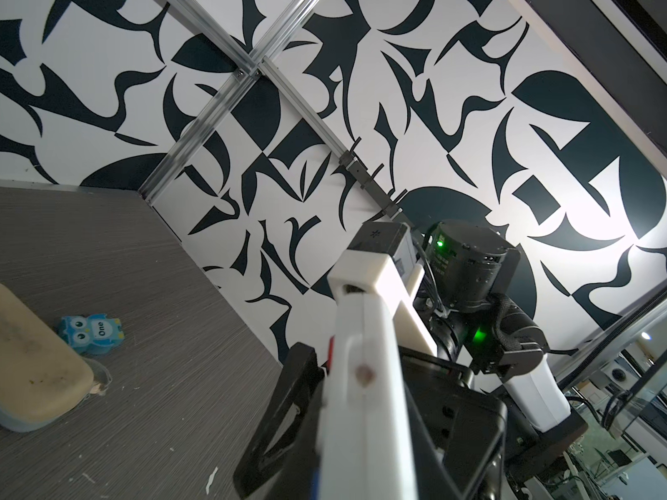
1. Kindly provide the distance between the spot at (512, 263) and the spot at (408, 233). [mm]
132 mm.
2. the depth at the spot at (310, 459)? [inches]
3 in.
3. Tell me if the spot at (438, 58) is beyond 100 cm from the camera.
No.
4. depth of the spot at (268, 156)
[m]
0.73 m.
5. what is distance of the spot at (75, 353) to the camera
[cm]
38 cm.
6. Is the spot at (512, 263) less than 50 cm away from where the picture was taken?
Yes.
